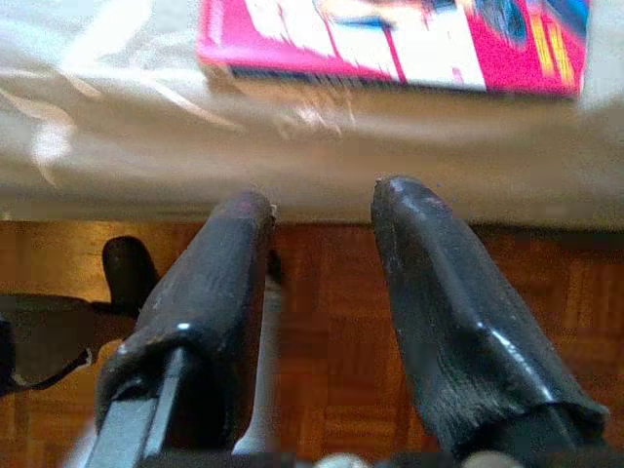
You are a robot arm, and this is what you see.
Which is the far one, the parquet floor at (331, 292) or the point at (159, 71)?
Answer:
parquet floor at (331, 292)
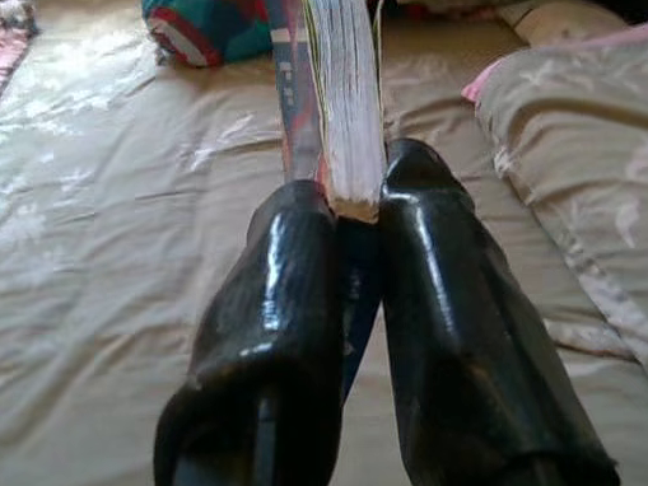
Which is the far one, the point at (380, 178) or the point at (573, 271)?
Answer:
point at (573, 271)
